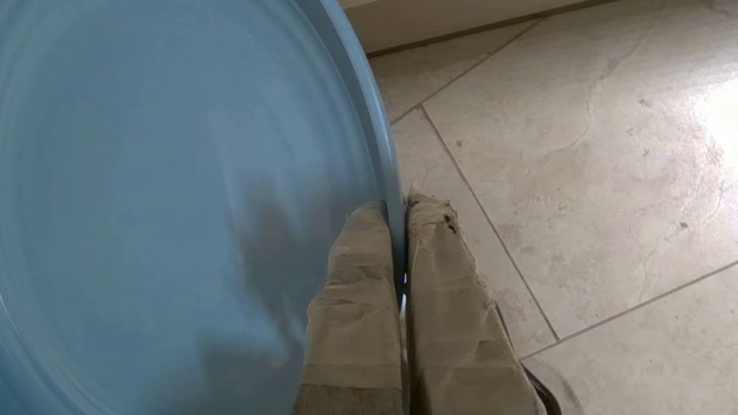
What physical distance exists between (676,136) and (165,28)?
559 millimetres

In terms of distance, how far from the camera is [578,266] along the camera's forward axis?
0.604 metres

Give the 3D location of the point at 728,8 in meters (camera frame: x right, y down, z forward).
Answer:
(0.360, -0.198, 0.548)

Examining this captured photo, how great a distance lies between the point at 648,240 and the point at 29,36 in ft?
1.926

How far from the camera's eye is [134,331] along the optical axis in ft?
0.628

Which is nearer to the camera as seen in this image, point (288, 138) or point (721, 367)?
point (288, 138)

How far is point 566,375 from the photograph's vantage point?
0.607 m

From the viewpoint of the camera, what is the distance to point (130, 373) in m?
0.192

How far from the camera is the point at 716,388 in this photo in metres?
0.554

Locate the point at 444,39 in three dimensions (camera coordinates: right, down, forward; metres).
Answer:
(0.090, -0.198, 0.645)

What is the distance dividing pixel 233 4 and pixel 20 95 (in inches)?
3.56

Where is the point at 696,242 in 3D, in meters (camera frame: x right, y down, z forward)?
(0.346, 0.037, 0.562)

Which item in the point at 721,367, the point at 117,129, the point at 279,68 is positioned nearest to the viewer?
the point at 279,68

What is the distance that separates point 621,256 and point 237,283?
52.3 centimetres

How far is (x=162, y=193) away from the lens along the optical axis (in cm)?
18.2

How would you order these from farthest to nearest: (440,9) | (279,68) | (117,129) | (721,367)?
(721,367), (440,9), (117,129), (279,68)

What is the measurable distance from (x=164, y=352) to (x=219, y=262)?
4.3cm

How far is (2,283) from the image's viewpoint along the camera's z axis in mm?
196

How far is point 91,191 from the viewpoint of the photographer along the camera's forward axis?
0.622 ft

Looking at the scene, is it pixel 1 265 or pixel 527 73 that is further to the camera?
pixel 527 73

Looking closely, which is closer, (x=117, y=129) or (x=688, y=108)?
(x=117, y=129)

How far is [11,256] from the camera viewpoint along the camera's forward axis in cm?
19.6

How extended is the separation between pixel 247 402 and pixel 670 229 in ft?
1.762
